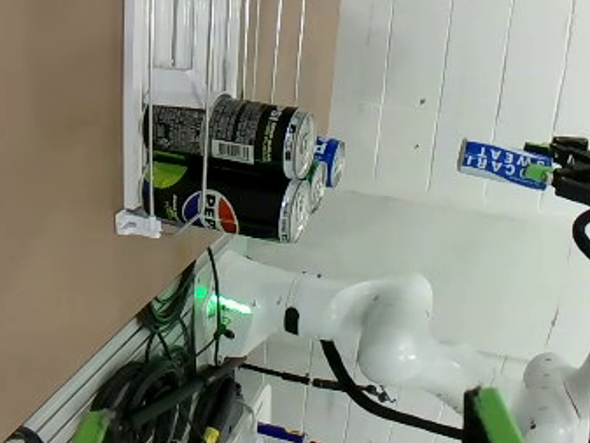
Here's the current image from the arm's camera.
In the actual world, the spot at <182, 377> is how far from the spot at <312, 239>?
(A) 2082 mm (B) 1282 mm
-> (B)
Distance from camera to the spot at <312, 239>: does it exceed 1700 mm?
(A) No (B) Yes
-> (B)
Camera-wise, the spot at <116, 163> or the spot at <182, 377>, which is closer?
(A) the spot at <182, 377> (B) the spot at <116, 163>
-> (B)
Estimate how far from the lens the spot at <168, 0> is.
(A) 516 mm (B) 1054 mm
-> (A)
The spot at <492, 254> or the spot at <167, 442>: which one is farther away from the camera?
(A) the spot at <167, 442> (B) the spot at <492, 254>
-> (B)
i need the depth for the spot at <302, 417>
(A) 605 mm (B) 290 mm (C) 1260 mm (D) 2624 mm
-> (D)
